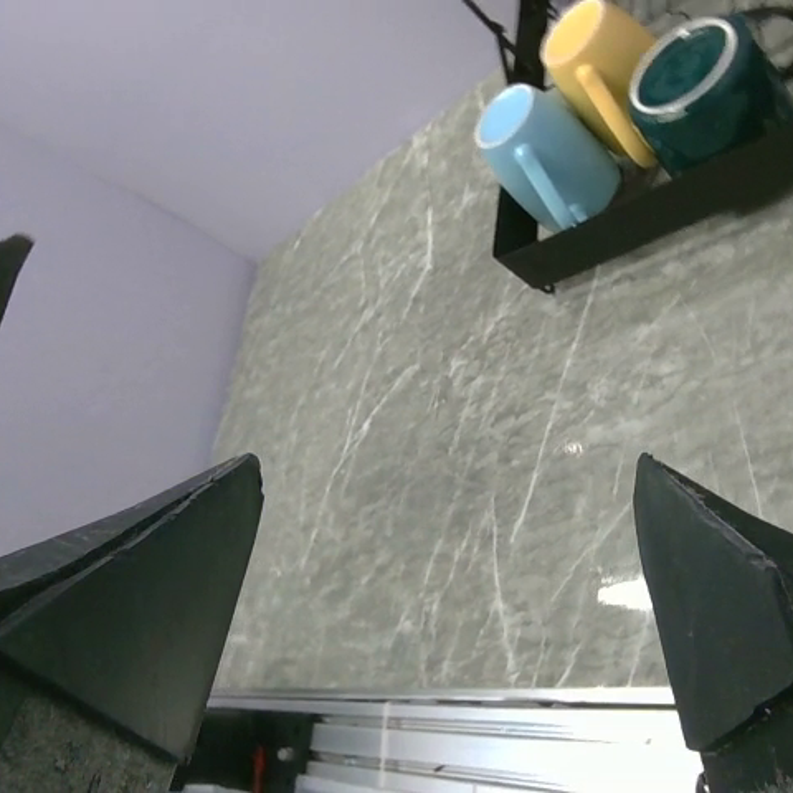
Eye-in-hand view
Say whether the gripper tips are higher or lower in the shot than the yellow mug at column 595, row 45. lower
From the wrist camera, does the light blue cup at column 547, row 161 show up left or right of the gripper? right
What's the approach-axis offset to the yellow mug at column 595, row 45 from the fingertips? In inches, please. 15.8 in
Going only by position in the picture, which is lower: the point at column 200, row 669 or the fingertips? the point at column 200, row 669
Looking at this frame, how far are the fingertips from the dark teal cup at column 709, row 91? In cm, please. 33.5 cm
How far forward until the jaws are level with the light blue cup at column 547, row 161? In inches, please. 14.5 in
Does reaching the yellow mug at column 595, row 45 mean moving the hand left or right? right
